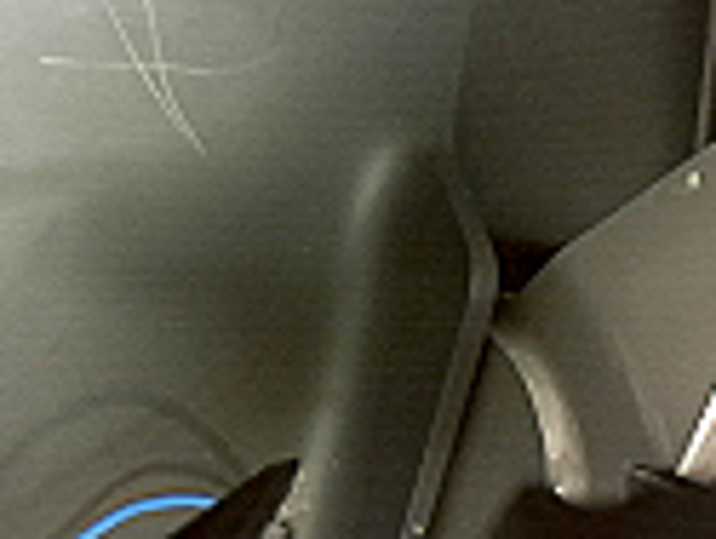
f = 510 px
(1) How far into the scene is point <472, 134>, counting from the camera?
A: 238 centimetres
B: 53 centimetres
C: 113 centimetres
D: 25 centimetres
Solution: D
(2) Quick one: depth of point <31, 444>?
A: 36 centimetres
B: 17 centimetres
Solution: B
(3) Need the camera-distance difference: point <587, 129> minus point <369, 157>.
A: 34 centimetres
B: 21 centimetres
C: 13 centimetres
D: 8 centimetres
Solution: D
(4) What's the distance from my viewpoint to point <398, 450>?
A: 19 centimetres
B: 51 centimetres
C: 11 centimetres
D: 31 centimetres
Solution: A
(5) How far is point <369, 157> located from point <472, 134>?
A: 15 centimetres
B: 8 centimetres
C: 28 centimetres
Solution: B
(6) Based on this photo, what's the distance between point <587, 129> and point <415, 77>?
A: 8 centimetres
B: 13 centimetres
C: 19 centimetres
Solution: B
